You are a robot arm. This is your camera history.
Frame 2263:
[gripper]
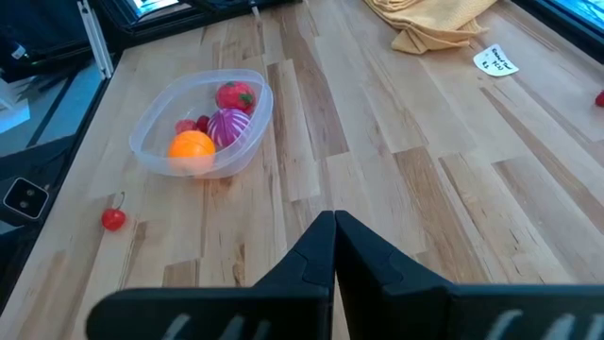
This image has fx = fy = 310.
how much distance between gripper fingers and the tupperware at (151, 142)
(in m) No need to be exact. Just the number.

0.38

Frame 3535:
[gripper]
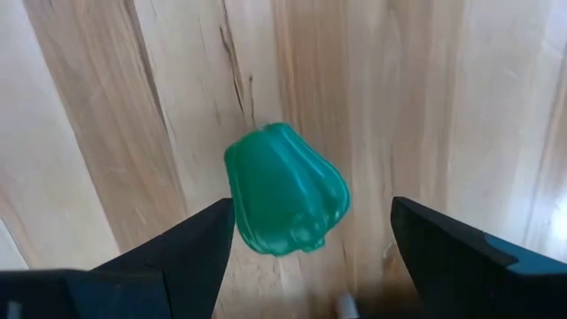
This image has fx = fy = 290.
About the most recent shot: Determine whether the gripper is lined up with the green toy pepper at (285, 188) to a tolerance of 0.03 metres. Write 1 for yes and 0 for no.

1

